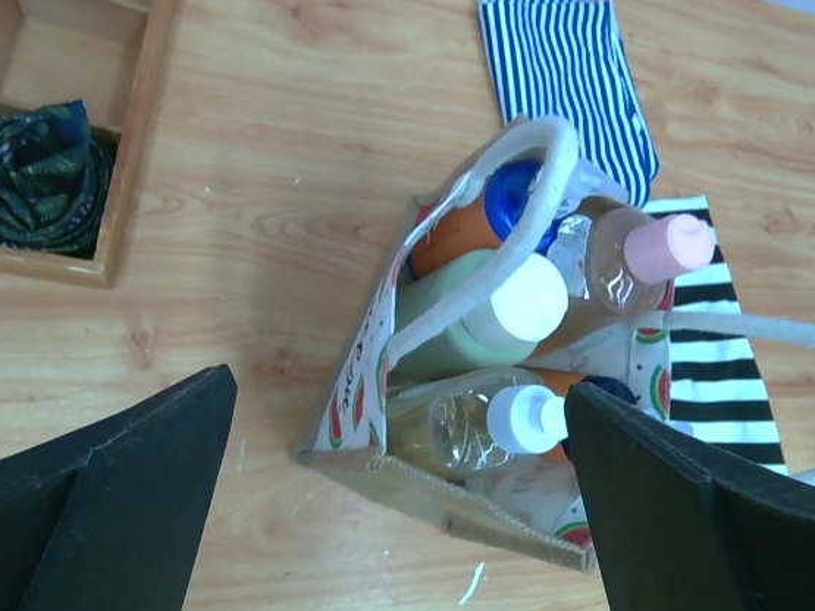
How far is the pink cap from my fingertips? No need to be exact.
189 mm

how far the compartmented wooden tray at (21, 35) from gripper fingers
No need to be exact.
390 mm

